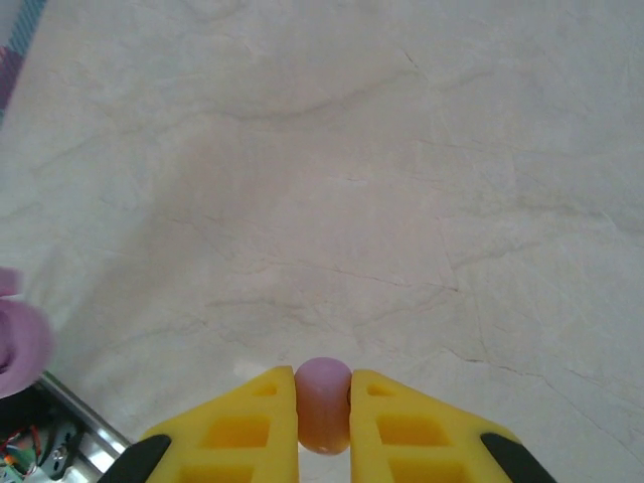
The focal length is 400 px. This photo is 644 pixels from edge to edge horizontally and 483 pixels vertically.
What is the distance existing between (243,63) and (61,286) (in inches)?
13.13

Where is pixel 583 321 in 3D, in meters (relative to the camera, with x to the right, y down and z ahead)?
(0.186, 0.055, 0.274)

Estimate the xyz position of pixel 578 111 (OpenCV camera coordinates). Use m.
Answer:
(0.192, -0.097, 0.288)

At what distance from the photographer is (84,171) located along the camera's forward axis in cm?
47.3

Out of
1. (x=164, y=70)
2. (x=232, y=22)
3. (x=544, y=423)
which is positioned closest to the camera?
(x=544, y=423)

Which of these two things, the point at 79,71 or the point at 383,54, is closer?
the point at 383,54

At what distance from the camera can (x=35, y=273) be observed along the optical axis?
0.487 m

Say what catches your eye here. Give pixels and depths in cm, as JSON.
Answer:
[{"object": "bud", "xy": [322, 386], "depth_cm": 8.3}]

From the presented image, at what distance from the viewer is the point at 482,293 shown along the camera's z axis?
299 mm

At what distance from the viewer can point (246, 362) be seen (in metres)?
0.367

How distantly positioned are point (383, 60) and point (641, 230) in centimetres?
23.6

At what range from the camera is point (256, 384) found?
3.20 inches

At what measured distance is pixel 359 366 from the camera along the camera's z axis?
1.074ft

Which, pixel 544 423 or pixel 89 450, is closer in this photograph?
pixel 544 423

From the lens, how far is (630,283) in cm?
26.6

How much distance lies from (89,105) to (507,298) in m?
0.508

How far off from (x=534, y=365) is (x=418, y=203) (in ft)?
0.483

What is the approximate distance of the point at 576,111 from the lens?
11.34 inches
